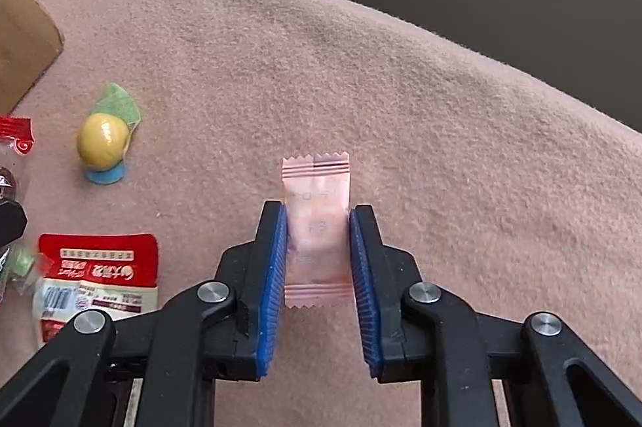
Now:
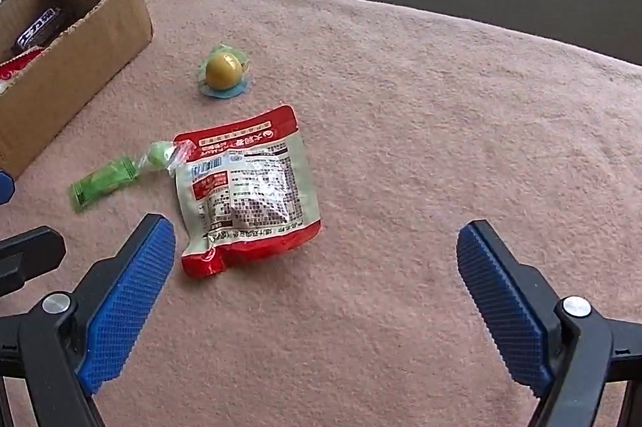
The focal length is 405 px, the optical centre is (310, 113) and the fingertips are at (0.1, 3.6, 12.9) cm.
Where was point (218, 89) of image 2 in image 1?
[93, 169]
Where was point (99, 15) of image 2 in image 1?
out of view
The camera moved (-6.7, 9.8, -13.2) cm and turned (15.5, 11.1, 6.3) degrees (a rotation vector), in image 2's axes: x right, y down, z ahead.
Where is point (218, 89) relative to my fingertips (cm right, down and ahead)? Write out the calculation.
Match in image 1: (93, 169)
Lens distortion: noticeable, but triangulation still works here
Corrected for the turn = (93, 169) rotated by (-15.5, -11.1, -6.3) degrees = (-34, 342)
Shift in y = 342 − 89 = 253 px
Pixels from centre = 342 − 113 = 229 px
Depth = (focal length × move down − pixels from centre × move ahead) / shift = (405 × 9.8 − 229 × (-13.2)) / 253 = (3969 − (-3022.8)) / 253 = 6991.8 / 253 = 27.6 cm
Right of the camera = (x − centre x) × depth / focal length = (218 − 310) × 27.6 / 405 = -6.3 cm
Down from the camera = (y − centre y) × depth / focal length = (89 − 113) × 27.6 / 405 = -1.6 cm
From the fingertips = (right, down, depth) − fingertips = (-6.3, -1.6, 27.6) − (0.1, 3.6, 12.9) = (-6.4, -5.2, 14.7) cm
Between the fingers? no
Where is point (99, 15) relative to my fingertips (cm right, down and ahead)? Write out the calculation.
Match in image 1: out of view, so can't triangulate
Depth by eye ≈ 25.5 cm
Right of the camera ≈ -15.1 cm
Down from the camera ≈ -7.0 cm
From the fingertips = (right, down, depth) − fingertips = (-15.1, -7.0, 25.5) − (0.1, 3.6, 12.9) = (-15.2, -10.6, 12.6) cm
Between the fingers? no
